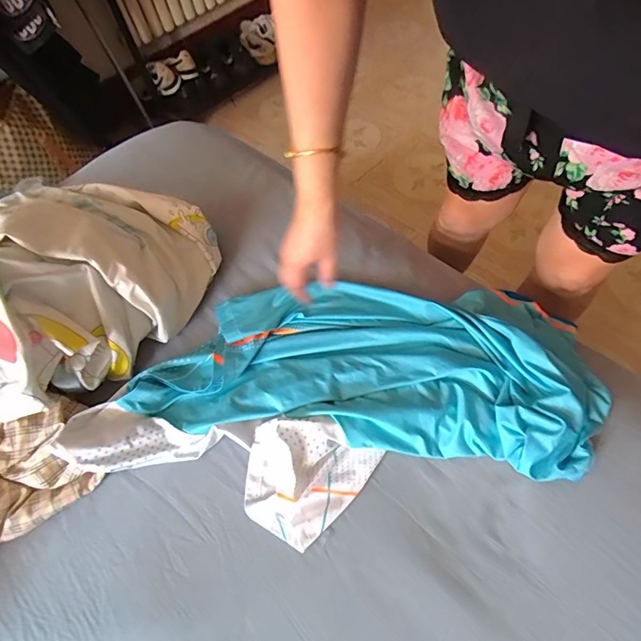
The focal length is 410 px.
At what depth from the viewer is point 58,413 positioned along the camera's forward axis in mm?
553

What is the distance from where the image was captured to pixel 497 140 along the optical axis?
0.545 metres

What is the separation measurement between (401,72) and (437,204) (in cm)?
77.6

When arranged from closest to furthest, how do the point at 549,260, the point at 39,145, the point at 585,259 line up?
the point at 585,259
the point at 549,260
the point at 39,145

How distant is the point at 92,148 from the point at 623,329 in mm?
1878

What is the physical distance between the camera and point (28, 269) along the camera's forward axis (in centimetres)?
49.5

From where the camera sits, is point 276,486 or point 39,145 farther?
point 39,145

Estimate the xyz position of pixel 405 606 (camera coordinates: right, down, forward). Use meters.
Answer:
(0.097, 0.327, 0.472)

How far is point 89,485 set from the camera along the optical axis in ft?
1.806

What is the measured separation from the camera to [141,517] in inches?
20.48

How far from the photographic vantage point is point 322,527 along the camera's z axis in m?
0.503

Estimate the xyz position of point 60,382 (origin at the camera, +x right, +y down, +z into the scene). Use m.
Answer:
(-0.362, 0.086, 0.574)

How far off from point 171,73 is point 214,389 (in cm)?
182.1

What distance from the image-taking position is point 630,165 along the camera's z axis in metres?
0.476

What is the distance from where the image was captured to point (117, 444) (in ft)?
1.802

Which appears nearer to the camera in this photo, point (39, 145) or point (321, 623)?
point (321, 623)

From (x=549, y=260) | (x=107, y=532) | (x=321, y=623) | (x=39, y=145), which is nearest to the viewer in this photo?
(x=321, y=623)

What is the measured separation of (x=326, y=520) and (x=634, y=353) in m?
1.069

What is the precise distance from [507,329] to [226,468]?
42.6cm

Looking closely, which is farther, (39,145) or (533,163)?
(39,145)

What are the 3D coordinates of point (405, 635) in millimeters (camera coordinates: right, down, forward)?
(94, 350, 457)

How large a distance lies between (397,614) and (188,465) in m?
0.311

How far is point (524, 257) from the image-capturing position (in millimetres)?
1326
